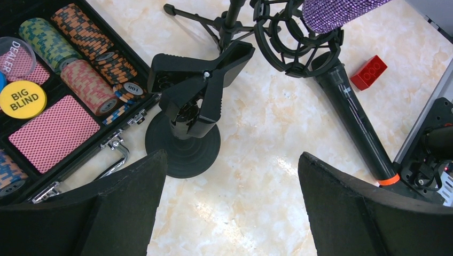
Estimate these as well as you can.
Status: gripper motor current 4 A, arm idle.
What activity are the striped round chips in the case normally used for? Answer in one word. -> Poker
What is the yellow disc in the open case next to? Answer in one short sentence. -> The yellow disc is next to a deck of cards with red patterned backs.
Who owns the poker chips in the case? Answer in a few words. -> Can't tell from the photo.
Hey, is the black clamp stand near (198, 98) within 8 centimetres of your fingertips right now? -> Yes
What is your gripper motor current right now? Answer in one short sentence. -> My gripper motor current is 4 A.
